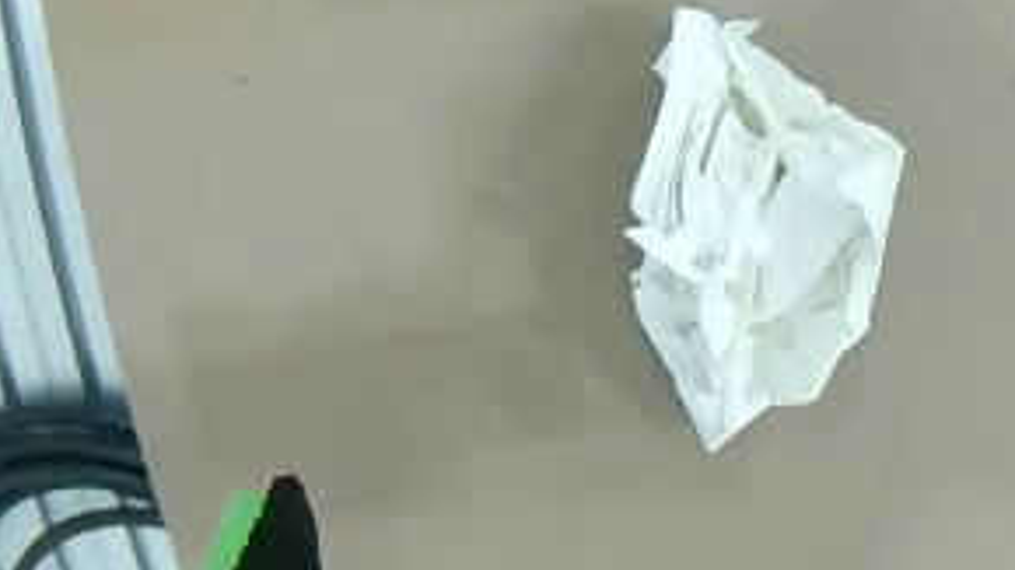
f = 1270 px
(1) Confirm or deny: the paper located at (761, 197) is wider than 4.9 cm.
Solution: No
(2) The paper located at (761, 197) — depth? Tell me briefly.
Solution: Maybe 18.5 cm.
